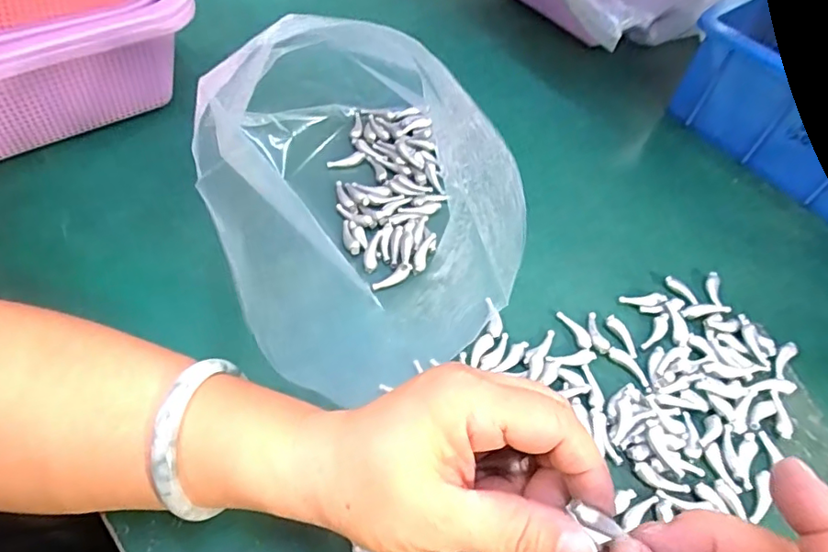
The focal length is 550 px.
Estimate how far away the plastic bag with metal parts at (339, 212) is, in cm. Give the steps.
Opposite edges: (352, 19), (352, 407)
Actual size: about 23.3 cm
Size in pixels = 407 - 19 = 388 px
Distance = focal length * actual size / size in pixels = 550 * 23.3 / 388 = 33.0 cm
